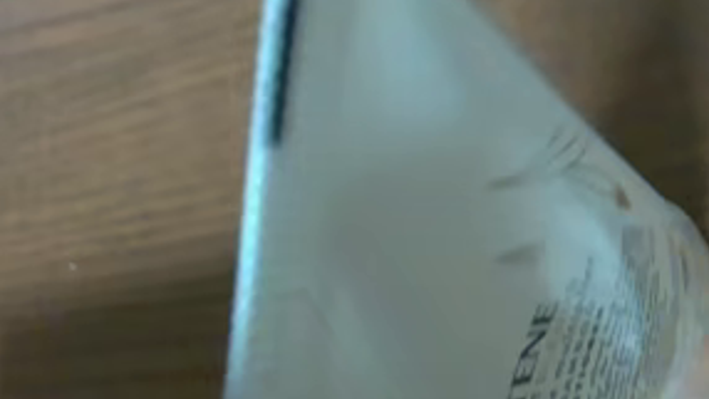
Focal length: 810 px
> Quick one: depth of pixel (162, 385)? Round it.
30 cm
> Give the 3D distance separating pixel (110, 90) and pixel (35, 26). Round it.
4 cm
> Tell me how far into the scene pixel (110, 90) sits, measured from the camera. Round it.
32 cm
